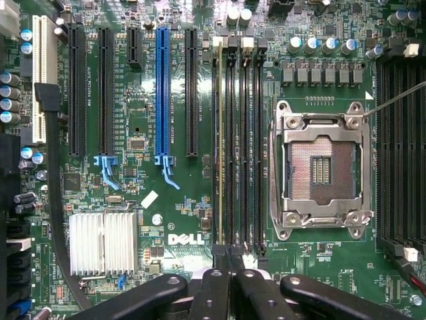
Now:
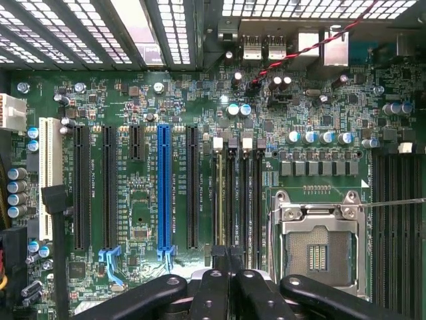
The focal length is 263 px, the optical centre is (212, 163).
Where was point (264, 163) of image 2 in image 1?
[265, 72]
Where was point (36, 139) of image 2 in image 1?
[30, 41]
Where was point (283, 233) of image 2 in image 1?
[285, 141]
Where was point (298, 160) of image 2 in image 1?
[300, 68]
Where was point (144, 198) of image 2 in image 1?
[142, 107]
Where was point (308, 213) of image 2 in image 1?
[311, 122]
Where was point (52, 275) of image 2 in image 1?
[46, 186]
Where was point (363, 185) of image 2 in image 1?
[367, 97]
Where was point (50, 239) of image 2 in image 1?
[43, 141]
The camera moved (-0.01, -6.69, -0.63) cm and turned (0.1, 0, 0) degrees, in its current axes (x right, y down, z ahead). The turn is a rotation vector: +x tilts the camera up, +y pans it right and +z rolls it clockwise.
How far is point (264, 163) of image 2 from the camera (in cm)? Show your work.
Match in image 1: (265, 72)
Lens distortion: small
Corrected for the turn = (265, 72) rotated by (-0.1, 0, 0) degrees = (265, 73)
Disparity in y = 73 − 163 = -90 px
Pixels from centre = 73 − 163 = -90 px
Depth = (focal length × move down − pixels from centre × move ahead) / disparity = (263 × (-6.69) − (-90) × (-0.63)) / (-90) = (-1759.47 − 56.7) / (-90) = -1816.17 / (-90) = 20.2 cm
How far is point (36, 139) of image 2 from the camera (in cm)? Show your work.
Match in image 1: (30, 41)
Lens distortion: small
Corrected for the turn = (30, 41) rotated by (-0.1, 0, 0) degrees = (30, 42)
Disparity in y = 42 − 139 = -97 px
Pixels from centre = 42 − 163 = -121 px
Depth = (focal length × move down − pixels from centre × move ahead) / disparity = (263 × (-6.69) − (-121) × (-0.63)) / (-97) = (-1759.47 − 76.23) / (-97) = -1835.7 / (-97) = 18.9 cm
